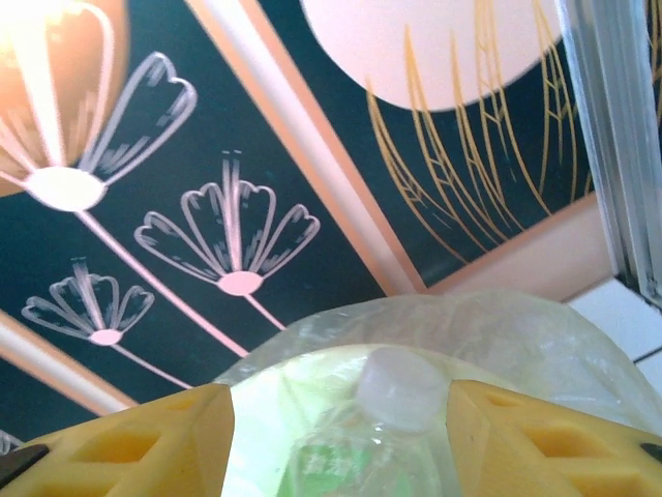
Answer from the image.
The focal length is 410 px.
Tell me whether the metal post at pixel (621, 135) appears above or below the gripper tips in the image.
above
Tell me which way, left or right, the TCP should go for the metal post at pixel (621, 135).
right
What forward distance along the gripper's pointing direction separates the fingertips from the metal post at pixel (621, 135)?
319 mm
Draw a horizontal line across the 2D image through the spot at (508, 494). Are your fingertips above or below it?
above
